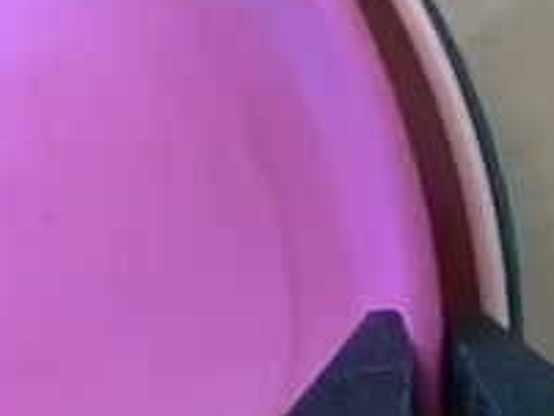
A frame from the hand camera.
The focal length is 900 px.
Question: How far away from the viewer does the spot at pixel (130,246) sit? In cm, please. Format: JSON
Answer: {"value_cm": 16.2}

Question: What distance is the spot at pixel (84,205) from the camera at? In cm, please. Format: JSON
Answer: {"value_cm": 16.7}

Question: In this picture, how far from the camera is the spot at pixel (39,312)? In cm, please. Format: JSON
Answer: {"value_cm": 17.6}

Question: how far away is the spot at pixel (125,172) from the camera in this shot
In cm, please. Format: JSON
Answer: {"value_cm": 16.1}

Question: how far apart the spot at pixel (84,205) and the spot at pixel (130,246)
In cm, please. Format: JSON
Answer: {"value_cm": 1.3}

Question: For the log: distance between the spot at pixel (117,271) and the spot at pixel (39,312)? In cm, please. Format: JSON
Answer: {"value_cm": 2.2}

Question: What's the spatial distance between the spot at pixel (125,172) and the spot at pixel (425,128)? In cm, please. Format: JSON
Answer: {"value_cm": 7.4}

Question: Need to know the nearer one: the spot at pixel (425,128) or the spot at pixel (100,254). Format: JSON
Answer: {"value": "spot at pixel (425,128)"}

